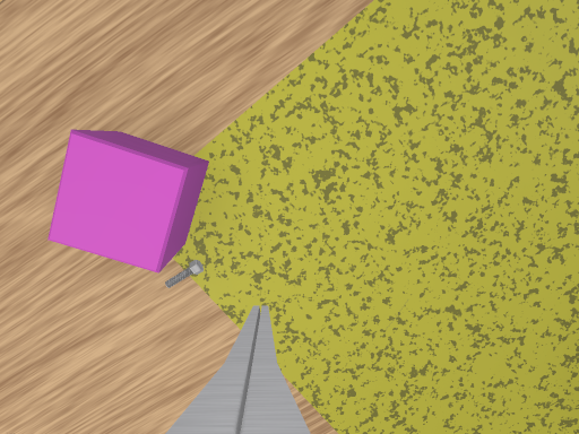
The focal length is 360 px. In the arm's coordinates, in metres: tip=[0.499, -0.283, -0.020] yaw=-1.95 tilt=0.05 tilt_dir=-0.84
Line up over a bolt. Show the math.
Bolt: at (184, 274)
Where the gripper would land: (267, 266)
Offset right in the image: about -0.040 m
Offset up in the image: about -0.002 m
Image right, in the arm's axes = (cos(yaw), sin(yaw)) = (cos(-1.95), sin(-1.95)) = (-0.370, -0.929)
Image up, in the arm's axes = (-sin(yaw), cos(yaw)) = (0.929, -0.370)
Move = offset right * image right + offset up * image up = -0.040 * (-0.370, -0.929) + (-0.002) * (0.929, -0.370) = (0.013, 0.038) m
Goal = tip + move = (0.499, -0.283) + (0.013, 0.038) = (0.512, -0.245) m
Distance to move = sqrt(0.013^2 + 0.038^2) = 0.040 m
Lined up to begin with (within 0.02 m)? 0.040 >= 0.02, so no
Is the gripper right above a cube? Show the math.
Cube: at (126, 198)
Where the gripper would land: (267, 266)
Offset right in the image: about -0.049 m
Offset up in the image: about 0.043 m
Image right, in the arm's axes = (cos(yaw), sin(yaw)) = (cos(-1.95), sin(-1.95)) = (-0.370, -0.929)
Image up, in the arm's axes = (-sin(yaw), cos(yaw)) = (0.929, -0.370)
Move = offset right * image right + offset up * image up = -0.049 * (-0.370, -0.929) + 0.043 * (0.929, -0.370) = (0.058, 0.030) m
Goal = tip + move = (0.499, -0.283) + (0.058, 0.030) = (0.557, -0.253) m
Distance to move = sqrt(0.058^2 + 0.030^2) = 0.065 m
Lined up (within 0.02 m)? 0.065 >= 0.02, so no
